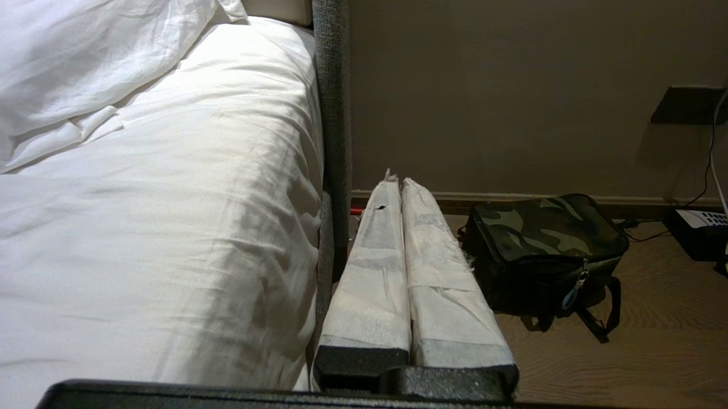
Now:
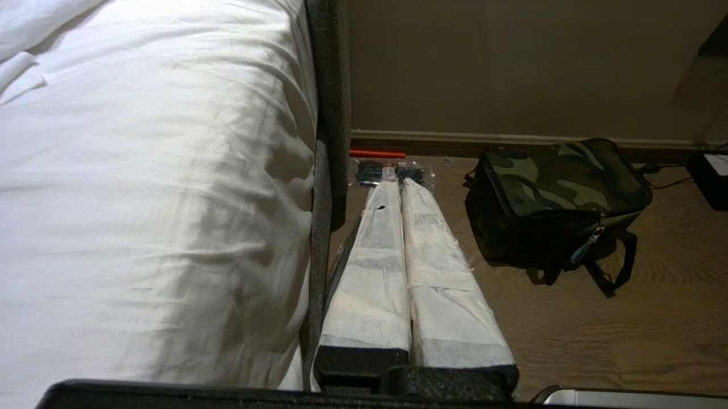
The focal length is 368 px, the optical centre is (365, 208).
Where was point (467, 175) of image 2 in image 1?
[460, 230]
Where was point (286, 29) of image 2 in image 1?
[303, 95]
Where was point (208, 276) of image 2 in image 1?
[245, 260]
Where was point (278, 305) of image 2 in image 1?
[292, 308]
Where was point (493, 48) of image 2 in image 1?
[475, 117]
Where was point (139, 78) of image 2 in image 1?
[193, 123]
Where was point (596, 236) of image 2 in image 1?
[582, 280]
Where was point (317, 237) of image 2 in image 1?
[321, 274]
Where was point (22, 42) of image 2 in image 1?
[109, 99]
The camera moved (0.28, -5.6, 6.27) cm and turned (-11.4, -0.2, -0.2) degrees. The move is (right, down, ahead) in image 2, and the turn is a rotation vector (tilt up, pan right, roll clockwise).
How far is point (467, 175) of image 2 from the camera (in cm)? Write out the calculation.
Match in image 1: (460, 230)
Lens distortion: small
Without the rotation = (460, 230) rotated by (11.4, 0.2, 0.2) degrees = (462, 157)
Parallax in y = 157 − 175 = -18 px
Pixels from centre = 157 − 208 = -51 px
Depth = (focal length × move down − pixels from centre × move ahead) ÷ parallax = (368 × (-5.6) − (-51) × 6.27) ÷ (-18) = (-2060.8 − (-319.77)) ÷ (-18) = -1741.03 ÷ (-18) = 96.7 cm
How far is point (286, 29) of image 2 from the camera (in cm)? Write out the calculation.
Match in image 1: (303, 95)
Lens distortion: small
Without the rotation = (303, 95) rotated by (11.4, 0.2, 0.2) degrees = (300, 8)
Parallax in y = 8 − 29 = -21 px
Pixels from centre = 8 − 208 = -200 px
Depth = (focal length × move down − pixels from centre × move ahead) ÷ parallax = (368 × (-5.6) − (-200) × 6.27) ÷ (-21) = (-2060.8 − (-1254)) ÷ (-21) = -806.8 ÷ (-21) = 38.4 cm
